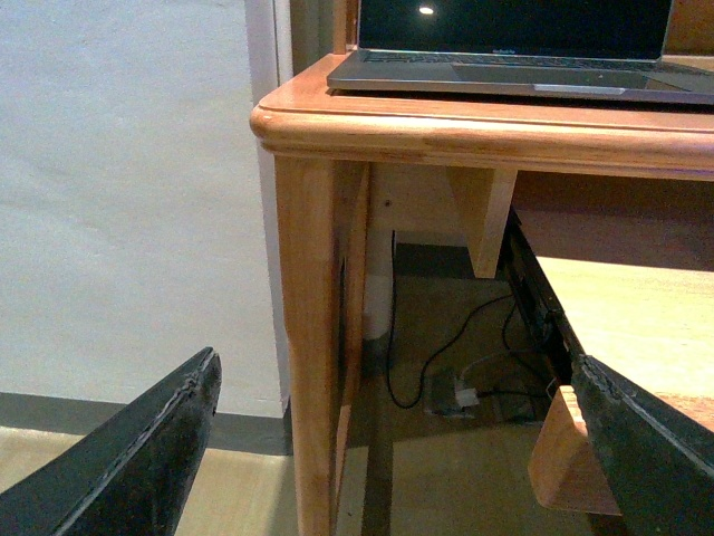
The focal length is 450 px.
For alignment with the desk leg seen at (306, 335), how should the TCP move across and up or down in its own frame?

47 mm to the left / 143 mm down

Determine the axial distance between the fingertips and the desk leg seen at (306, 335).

197 mm

